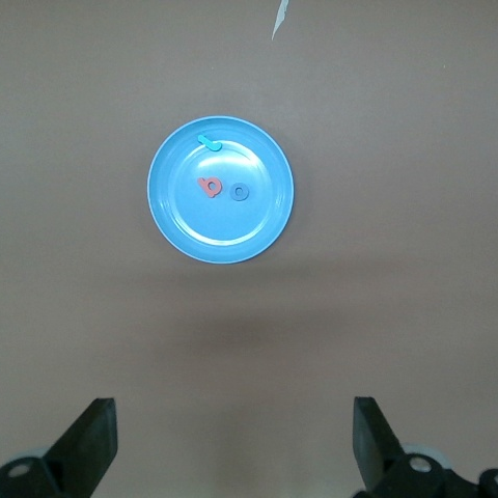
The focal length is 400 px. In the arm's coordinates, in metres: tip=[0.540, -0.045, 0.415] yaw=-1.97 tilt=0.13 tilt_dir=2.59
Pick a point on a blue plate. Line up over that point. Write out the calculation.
Blue plate: at (220, 178)
Where the gripper would land: (259, 236)
Offset right in the image ~ -0.053 m
Offset up in the image ~ 0.080 m
Image right, in the arm's axes = (cos(yaw), sin(yaw)) = (cos(-1.97), sin(-1.97)) = (-0.389, -0.921)
Image up, in the arm's axes = (-sin(yaw), cos(yaw)) = (0.921, -0.389)
Move = offset right * image right + offset up * image up = -0.053 * (-0.389, -0.921) + 0.080 * (0.921, -0.389) = (0.094, 0.018) m
Target = tip + move = (0.540, -0.045) + (0.094, 0.018) = (0.634, -0.027) m
Length of the move = sqrt(0.094**2 + 0.018**2) = 0.096 m
Lined up before moving (within 0.02 m)? 0.096 >= 0.02, so no
